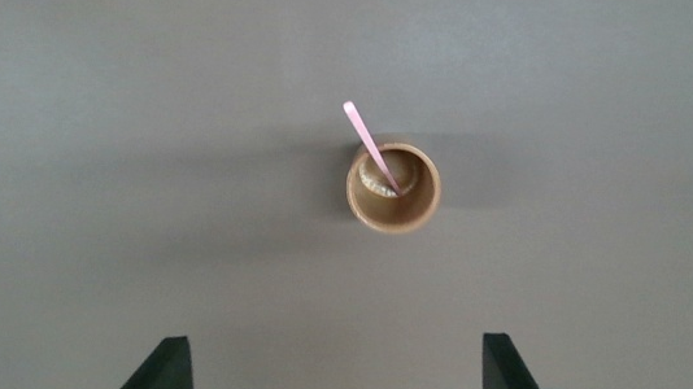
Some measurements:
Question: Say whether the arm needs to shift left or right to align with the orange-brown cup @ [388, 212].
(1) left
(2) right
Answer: 2

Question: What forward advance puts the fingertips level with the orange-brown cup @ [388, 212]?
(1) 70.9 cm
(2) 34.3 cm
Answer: 2

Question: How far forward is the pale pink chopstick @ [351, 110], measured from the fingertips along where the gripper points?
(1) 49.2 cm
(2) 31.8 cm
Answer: 2

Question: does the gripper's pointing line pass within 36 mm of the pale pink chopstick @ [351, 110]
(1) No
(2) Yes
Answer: 1

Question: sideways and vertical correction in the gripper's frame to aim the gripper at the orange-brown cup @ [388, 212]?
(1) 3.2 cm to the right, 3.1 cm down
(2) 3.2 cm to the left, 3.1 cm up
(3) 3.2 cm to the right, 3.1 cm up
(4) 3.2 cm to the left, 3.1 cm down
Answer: 1

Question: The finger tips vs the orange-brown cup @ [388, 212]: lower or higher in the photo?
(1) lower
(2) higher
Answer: 1

